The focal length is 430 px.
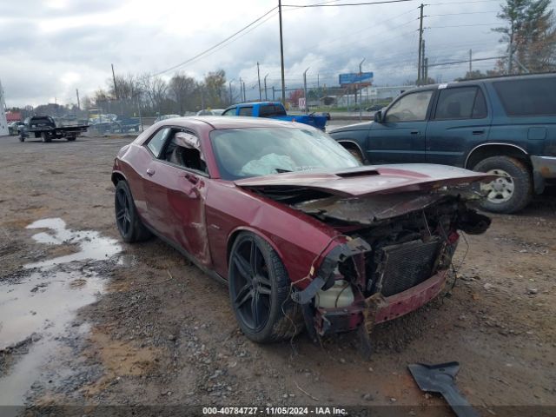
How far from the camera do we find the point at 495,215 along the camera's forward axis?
19.8ft

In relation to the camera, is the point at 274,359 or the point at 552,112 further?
the point at 552,112

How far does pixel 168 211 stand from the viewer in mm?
4035

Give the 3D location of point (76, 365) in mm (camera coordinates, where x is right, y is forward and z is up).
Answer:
(-1334, 2854, -1040)

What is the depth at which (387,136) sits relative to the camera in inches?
285

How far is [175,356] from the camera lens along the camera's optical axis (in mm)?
2922

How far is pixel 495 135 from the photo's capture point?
19.5 ft

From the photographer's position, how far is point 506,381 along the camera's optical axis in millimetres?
2590

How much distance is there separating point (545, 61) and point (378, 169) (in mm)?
15809

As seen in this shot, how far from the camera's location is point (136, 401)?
2490mm

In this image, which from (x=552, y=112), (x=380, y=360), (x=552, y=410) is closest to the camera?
(x=552, y=410)

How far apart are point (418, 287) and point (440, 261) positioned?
344 mm

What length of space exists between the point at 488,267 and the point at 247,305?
2.59 m

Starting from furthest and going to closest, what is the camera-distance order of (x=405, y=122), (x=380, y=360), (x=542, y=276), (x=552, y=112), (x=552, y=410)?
(x=405, y=122) → (x=552, y=112) → (x=542, y=276) → (x=380, y=360) → (x=552, y=410)

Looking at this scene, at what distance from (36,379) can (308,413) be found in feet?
5.71

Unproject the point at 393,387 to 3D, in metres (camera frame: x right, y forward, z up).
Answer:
(0.69, 2.55, -1.06)

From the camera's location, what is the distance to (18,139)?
3250 cm

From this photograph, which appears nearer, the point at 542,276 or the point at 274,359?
the point at 274,359

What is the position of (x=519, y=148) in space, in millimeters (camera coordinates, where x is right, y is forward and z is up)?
(3227, 5738, 805)

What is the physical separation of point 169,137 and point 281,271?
2.38m

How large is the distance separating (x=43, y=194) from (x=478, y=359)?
334 inches

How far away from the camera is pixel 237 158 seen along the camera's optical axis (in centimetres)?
364

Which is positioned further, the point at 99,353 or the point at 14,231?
the point at 14,231
